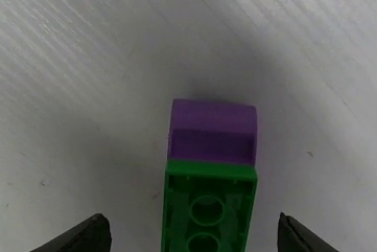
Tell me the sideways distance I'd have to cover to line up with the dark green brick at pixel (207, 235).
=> 0.2 inches right
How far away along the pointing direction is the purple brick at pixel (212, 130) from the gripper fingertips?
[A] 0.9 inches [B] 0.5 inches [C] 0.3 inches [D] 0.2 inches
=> [A]
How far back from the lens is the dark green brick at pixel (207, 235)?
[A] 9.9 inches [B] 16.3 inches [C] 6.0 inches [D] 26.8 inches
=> [C]
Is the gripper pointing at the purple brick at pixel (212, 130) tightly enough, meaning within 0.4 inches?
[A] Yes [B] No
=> [B]
